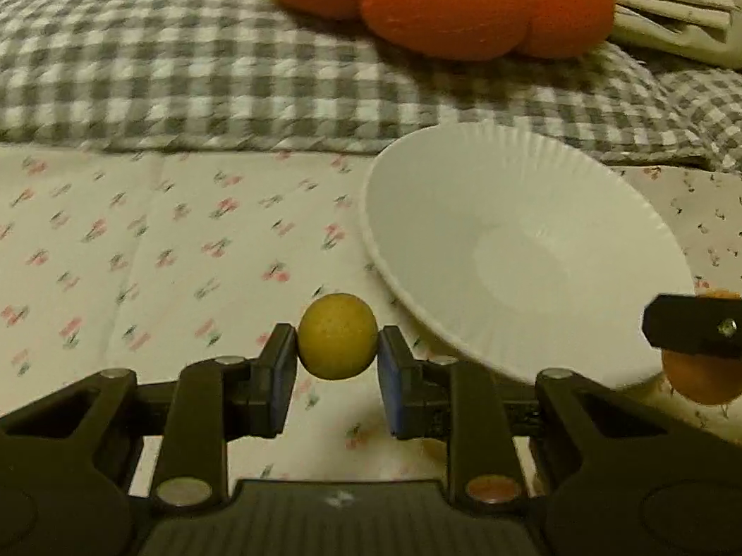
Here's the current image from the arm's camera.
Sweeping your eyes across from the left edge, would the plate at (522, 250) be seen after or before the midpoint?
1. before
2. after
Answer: 2. after
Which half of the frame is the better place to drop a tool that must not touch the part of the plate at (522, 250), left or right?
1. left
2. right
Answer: 1. left
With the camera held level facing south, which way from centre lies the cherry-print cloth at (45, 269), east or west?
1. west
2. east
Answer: 2. east
